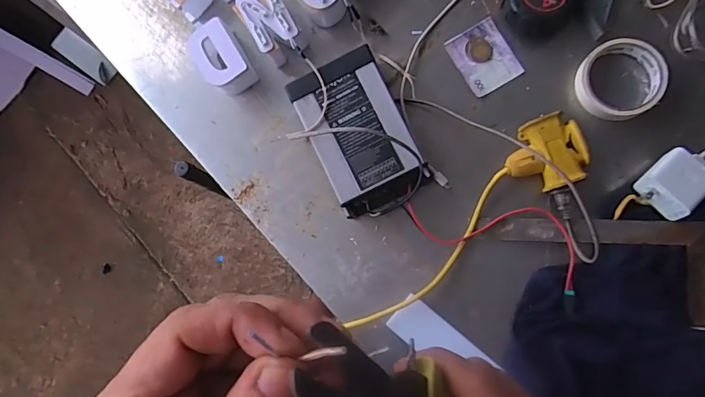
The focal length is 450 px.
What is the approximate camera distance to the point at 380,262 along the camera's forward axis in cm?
56.0

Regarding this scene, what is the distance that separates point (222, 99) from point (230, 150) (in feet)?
0.236

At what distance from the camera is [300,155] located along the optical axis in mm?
582

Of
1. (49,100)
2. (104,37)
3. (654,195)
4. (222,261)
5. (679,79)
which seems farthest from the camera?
(49,100)

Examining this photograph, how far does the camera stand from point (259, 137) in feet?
1.957

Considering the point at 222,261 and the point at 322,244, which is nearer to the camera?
the point at 322,244

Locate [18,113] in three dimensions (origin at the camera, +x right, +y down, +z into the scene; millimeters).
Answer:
(-1156, -295, 1544)

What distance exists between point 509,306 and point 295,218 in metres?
0.282

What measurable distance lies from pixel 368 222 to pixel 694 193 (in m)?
0.354

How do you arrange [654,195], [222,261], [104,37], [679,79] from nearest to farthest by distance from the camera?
[654,195] < [679,79] < [104,37] < [222,261]

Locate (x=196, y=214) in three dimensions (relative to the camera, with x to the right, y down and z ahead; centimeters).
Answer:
(-49.3, 4.9, 140.9)

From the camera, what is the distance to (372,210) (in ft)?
1.821

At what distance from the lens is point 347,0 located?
552mm

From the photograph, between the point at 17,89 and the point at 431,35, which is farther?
the point at 17,89

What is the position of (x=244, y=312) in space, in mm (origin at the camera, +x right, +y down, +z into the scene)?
(-36, 38, 150)

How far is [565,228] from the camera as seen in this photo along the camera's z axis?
0.514m

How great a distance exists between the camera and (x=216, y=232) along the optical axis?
54.92 inches

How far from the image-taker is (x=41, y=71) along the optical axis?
1488mm

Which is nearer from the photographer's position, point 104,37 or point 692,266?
point 692,266

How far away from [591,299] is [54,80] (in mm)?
1703

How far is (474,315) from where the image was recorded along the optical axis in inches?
20.76

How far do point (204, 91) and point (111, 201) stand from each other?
108.1cm

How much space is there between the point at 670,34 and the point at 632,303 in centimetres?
33.0
